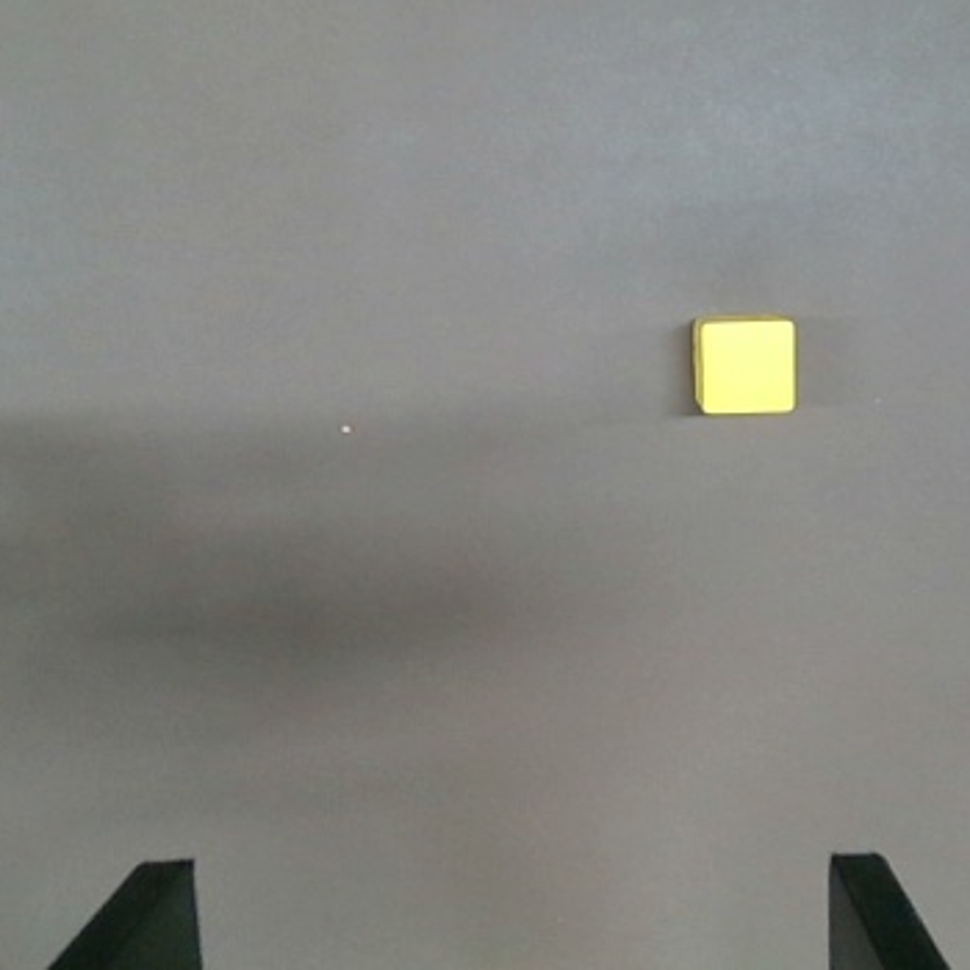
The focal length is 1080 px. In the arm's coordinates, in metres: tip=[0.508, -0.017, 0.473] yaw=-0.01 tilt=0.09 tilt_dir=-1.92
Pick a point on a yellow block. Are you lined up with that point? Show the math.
Yellow block: at (741, 350)
Spot straight below the gripper: (583, 425)
Gap right in the picture ≈ 0.086 m
Gap up in the picture ≈ 0.047 m
Picture right, in the arm's axes = (cos(yaw), sin(yaw)) = (cos(-0.01), sin(-0.01)) = (1.000, -0.010)
Picture up, in the arm's axes = (-sin(yaw), cos(yaw)) = (0.010, 1.000)
Move = gap right × picture right + gap up × picture up = 0.086 × (1.000, -0.010) + 0.047 × (0.010, 1.000) = (0.086, 0.046) m
Target = tip + move = (0.508, -0.017) + (0.086, 0.046) = (0.594, 0.029) m
Length of the move = √(0.086² + 0.046²) = 0.098 m
Lined up (within 0.02 m)? 0.098 ≥ 0.02, so no
